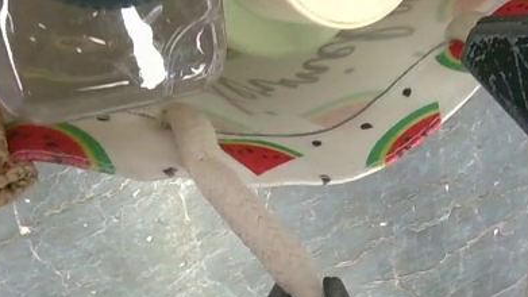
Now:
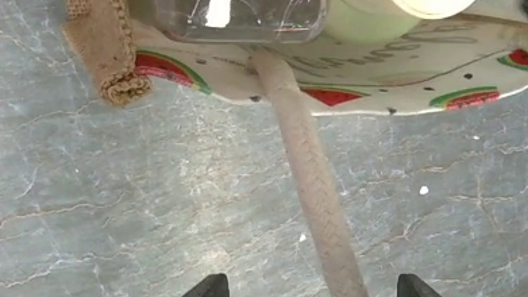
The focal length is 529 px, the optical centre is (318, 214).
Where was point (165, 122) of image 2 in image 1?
[26, 292]
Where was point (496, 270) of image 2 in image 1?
out of view
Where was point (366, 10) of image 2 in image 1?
moved
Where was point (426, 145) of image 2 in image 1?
[328, 244]
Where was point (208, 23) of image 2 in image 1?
moved
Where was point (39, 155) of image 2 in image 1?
out of view
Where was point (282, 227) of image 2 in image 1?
out of view
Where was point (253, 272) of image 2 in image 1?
out of view
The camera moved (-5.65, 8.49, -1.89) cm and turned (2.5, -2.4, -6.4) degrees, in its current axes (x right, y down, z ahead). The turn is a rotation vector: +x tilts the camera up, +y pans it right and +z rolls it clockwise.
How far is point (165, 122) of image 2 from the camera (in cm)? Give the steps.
Same point in image 1: (26, 292)
Lens distortion: small
With the camera's turn undone = (26, 292) rotated by (-2.5, 2.4, 6.4) degrees = (45, 282)
Disparity in y = 282 - 122 = 160 px
Pixels from centre = 282 - 214 = 68 px
Depth = (focal length * move down - pixels from centre * move ahead) / disparity = (529 * 8.49 - 68 * (-1.89)) / 160 = (4491.21 - (-128.52)) / 160 = 4619.73 / 160 = 28.9 cm
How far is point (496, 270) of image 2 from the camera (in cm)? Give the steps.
Same point in image 1: out of view, so can't triangulate
Estimated depth ~ 45.1 cm
